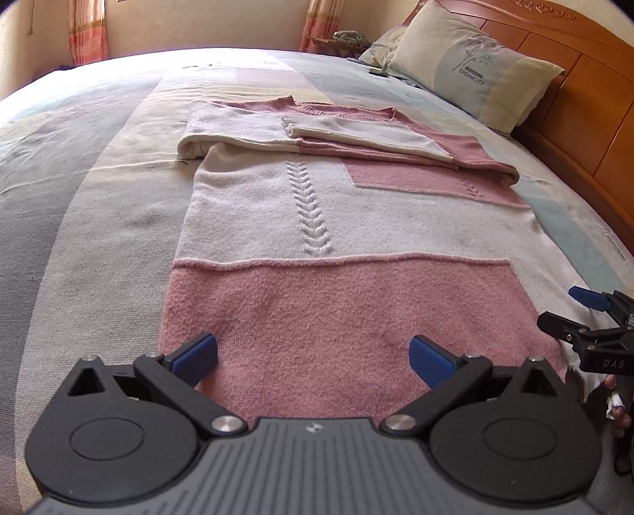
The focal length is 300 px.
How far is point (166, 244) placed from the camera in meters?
0.192

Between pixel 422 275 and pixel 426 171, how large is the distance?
19.9 centimetres

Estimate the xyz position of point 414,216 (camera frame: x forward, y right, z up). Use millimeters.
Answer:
(270, 96, 50)

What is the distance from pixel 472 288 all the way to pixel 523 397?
17.1 centimetres

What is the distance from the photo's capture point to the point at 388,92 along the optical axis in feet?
2.275

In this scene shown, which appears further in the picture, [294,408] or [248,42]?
[248,42]

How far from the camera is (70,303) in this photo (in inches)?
5.66

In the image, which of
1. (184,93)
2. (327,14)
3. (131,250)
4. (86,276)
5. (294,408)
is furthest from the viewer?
(327,14)

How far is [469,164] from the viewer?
0.368 meters

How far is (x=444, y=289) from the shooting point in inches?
8.08

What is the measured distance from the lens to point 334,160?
319mm

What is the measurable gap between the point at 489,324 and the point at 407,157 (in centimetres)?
24.2

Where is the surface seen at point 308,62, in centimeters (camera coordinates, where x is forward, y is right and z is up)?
(90.7, -2.3, 76.1)

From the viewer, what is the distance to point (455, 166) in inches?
14.62

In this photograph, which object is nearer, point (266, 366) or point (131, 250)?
point (266, 366)

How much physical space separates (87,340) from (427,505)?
18.1cm

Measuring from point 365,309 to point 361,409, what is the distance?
0.065 meters

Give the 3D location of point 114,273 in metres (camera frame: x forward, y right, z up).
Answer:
(0.167, -0.135, -0.004)

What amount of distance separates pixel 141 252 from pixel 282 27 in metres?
2.519

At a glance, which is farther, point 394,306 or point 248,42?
point 248,42

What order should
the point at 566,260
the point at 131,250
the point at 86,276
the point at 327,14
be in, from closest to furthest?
the point at 86,276, the point at 131,250, the point at 566,260, the point at 327,14

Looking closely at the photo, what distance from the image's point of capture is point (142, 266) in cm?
17.6

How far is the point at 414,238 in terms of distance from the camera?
0.242 meters
